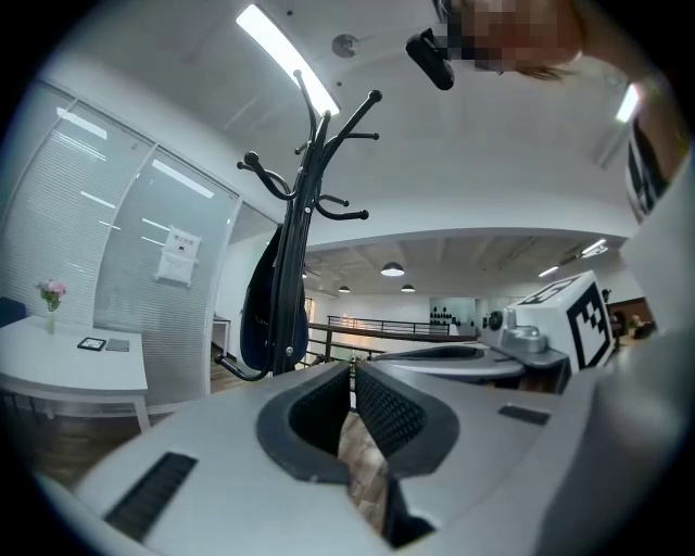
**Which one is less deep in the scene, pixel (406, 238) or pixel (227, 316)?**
pixel (406, 238)

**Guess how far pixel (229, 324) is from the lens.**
about 2.67m

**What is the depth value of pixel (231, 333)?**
about 2.60m

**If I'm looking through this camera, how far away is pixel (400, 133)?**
about 1.75m

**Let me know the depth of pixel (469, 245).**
about 3.08m

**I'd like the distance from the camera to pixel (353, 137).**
about 0.38m

